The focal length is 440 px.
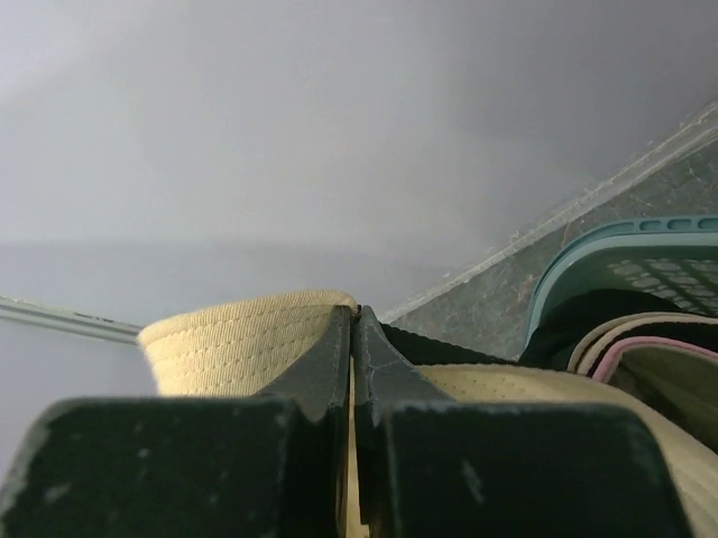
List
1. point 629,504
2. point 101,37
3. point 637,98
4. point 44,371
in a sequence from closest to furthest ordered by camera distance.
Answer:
point 629,504, point 101,37, point 637,98, point 44,371

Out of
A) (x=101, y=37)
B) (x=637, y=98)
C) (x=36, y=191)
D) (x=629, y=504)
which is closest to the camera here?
(x=629, y=504)

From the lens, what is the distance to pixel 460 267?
60.7 cm

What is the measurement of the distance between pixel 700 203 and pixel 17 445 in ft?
3.304

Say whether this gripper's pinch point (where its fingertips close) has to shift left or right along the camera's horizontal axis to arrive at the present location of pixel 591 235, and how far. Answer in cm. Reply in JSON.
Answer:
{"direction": "right", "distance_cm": 14.9}

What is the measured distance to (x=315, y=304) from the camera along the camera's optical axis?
15.0 cm

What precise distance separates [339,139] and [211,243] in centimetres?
25.4

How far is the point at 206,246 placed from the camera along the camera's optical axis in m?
0.582

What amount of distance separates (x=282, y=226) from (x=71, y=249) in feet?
0.996

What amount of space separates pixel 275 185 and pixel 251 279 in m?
0.228

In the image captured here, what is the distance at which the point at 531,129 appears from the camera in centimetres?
40.4

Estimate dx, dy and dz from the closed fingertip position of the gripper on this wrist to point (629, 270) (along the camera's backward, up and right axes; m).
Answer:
(-0.123, 0.017, 0.172)

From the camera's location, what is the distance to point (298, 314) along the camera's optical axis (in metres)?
0.147

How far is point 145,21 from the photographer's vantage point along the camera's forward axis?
1.046ft

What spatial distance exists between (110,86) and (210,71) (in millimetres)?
89

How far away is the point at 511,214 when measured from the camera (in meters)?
0.508

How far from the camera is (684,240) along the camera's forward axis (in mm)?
229

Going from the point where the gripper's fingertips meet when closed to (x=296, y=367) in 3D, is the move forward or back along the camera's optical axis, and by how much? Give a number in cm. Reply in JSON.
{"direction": "back", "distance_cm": 5.6}

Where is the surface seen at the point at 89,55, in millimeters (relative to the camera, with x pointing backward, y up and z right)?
(-341, 169, -212)

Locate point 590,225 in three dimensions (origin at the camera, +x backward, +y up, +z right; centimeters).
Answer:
(-47.5, 4.9, 25.3)

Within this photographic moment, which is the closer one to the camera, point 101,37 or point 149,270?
point 101,37

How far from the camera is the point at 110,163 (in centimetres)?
44.3

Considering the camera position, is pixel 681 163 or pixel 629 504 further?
pixel 681 163

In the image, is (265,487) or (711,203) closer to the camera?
(265,487)

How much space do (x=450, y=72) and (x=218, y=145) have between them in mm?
225

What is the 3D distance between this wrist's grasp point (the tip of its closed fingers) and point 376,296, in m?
0.547

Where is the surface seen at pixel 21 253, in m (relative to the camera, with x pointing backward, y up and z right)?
(-0.602, 0.023, -0.469)
